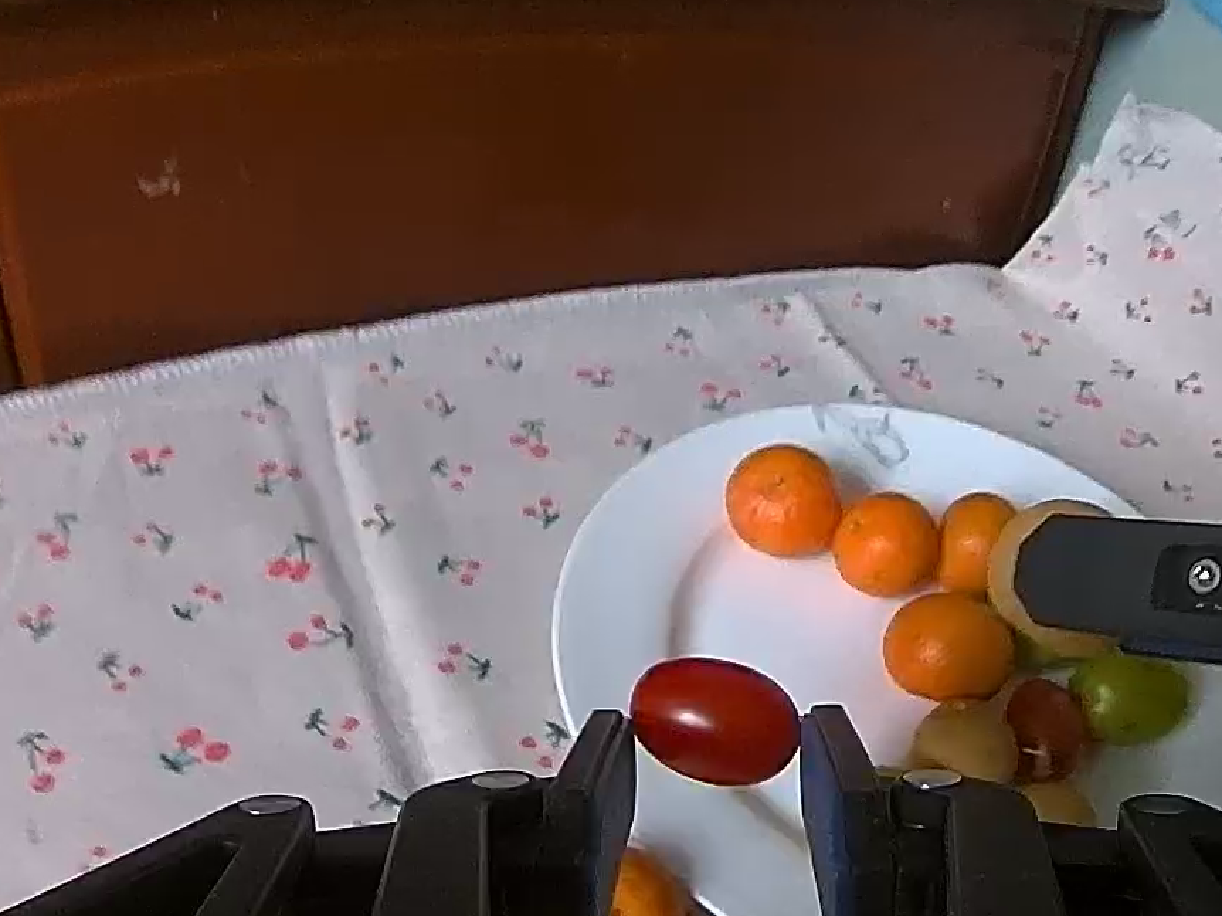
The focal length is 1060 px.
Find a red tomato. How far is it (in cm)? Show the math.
Pixel: (715, 721)
Edge pixels: (704, 783), (724, 661)
Apparent size = √((724 − 704)² + (783 − 661)²) = 124 px
Actual size ≈ 1.8 cm
Depth = focal length × actual size ÷ apparent size = 1060 × 1.8 ÷ 124 = 15.4 cm
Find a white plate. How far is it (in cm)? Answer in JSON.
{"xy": [641, 621], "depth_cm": 27.1}
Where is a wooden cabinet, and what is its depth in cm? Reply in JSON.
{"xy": [513, 97], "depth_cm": 32.7}
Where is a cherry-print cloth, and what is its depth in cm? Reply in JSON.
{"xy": [60, 579], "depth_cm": 25.4}
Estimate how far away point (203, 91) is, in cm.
27.7
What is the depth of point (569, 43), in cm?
32.2
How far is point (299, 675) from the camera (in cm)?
25.0
